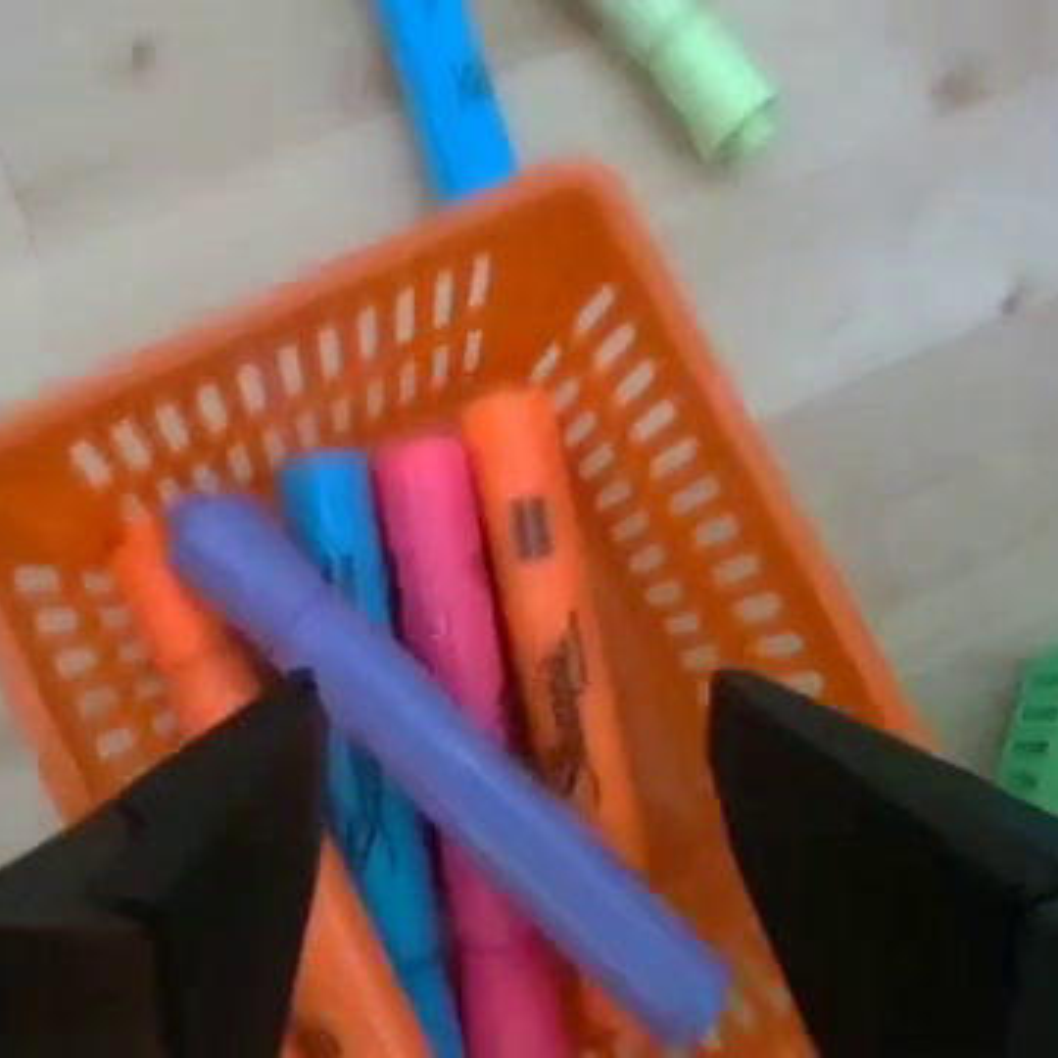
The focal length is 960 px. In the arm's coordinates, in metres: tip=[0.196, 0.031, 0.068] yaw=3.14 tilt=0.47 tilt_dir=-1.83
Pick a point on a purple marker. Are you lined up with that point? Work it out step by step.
Purple marker: at (445, 756)
Spot straight below the gripper: (449, 685)
Offset right in the picture ≈ -0.002 m
Offset up in the picture ≈ -0.011 m
Picture right, in the arm's axes = (cos(yaw), sin(yaw)) = (cos(3.14), sin(3.14)) = (-1.000, 0.002)
Picture up, in the arm's axes = (-sin(yaw), cos(yaw)) = (-0.002, -1.000)
Move = offset right * picture right + offset up * picture up = -0.002 * (-1.000, 0.002) + (-0.011) * (-0.002, -1.000) = (0.002, 0.011) m
New position = tip + move = (0.196, 0.031) + (0.002, 0.011) = (0.198, 0.042) m
Distance to move = sqrt(0.002^2 + 0.011^2) = 0.011 m
Lined up (within 0.02 m)? 0.011 < 0.02, so yes
